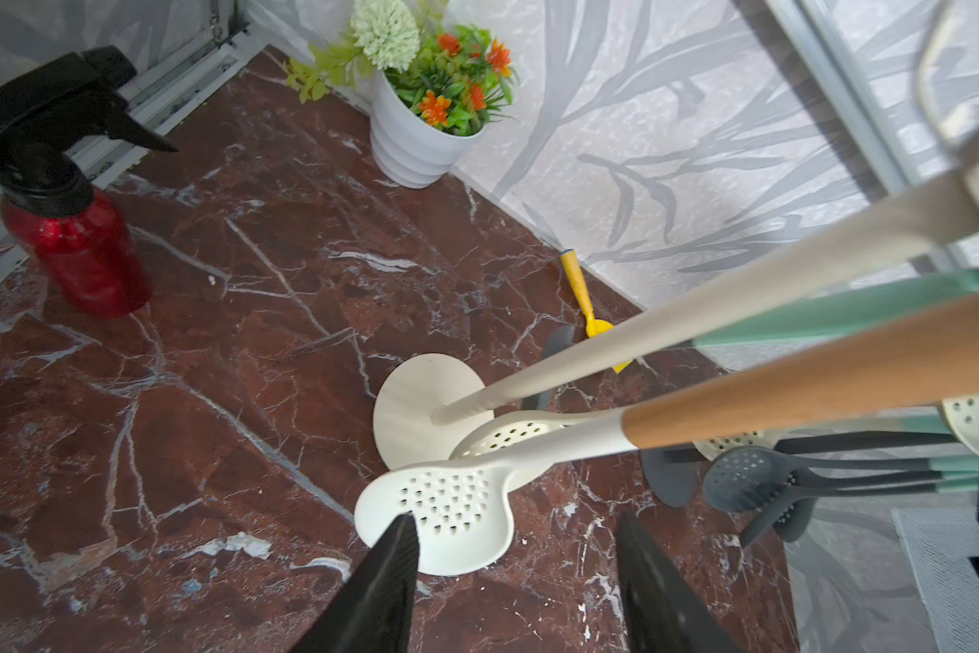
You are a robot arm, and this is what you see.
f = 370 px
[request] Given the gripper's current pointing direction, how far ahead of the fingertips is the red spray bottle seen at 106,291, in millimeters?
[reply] About 182 millimeters
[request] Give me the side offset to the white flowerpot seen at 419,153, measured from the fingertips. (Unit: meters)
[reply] 0.116 meters left
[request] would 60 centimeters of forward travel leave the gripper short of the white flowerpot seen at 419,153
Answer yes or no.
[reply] No
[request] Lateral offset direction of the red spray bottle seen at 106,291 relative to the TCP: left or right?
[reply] Left
